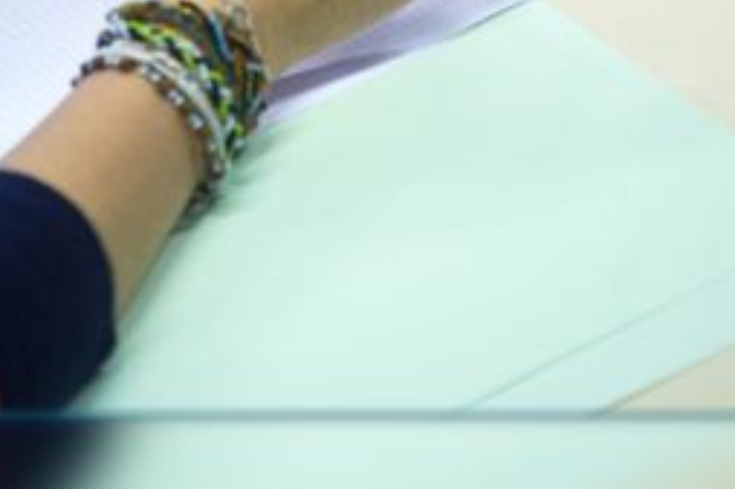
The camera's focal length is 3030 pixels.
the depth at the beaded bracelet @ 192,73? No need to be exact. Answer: Close to 100 centimeters.
